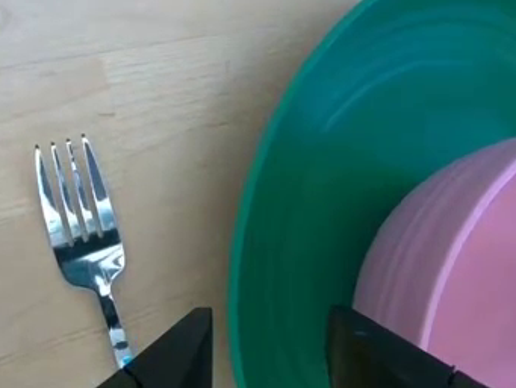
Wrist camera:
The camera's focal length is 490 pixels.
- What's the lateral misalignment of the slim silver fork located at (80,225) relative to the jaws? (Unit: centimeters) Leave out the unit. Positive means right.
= -5.6
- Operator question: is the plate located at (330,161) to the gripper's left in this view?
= no
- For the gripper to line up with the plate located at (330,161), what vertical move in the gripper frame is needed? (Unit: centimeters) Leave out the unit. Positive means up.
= 1.8
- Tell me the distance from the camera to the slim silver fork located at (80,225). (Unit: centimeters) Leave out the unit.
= 17.0
